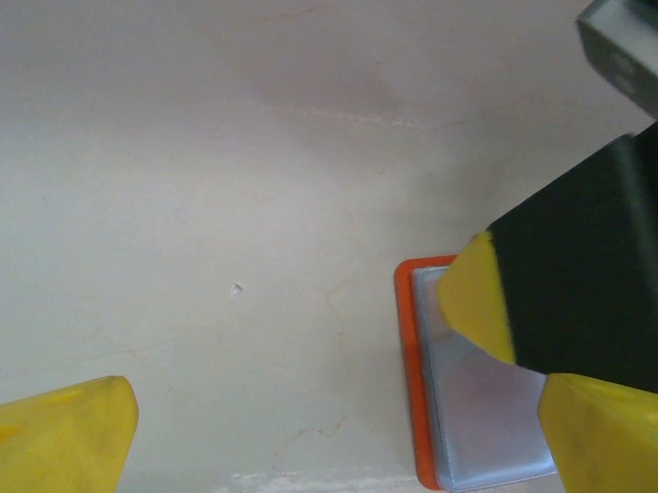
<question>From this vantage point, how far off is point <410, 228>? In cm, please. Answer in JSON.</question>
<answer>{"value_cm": 19.1}</answer>
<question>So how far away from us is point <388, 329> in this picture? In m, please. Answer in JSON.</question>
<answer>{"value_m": 0.183}</answer>
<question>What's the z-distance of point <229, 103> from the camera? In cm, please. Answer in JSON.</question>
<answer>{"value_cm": 18.6}</answer>
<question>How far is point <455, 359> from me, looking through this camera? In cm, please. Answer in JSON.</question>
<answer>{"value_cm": 18.4}</answer>
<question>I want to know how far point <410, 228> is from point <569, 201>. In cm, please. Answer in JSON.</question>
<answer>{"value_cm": 10.0}</answer>
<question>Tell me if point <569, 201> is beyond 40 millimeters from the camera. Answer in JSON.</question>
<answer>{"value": true}</answer>
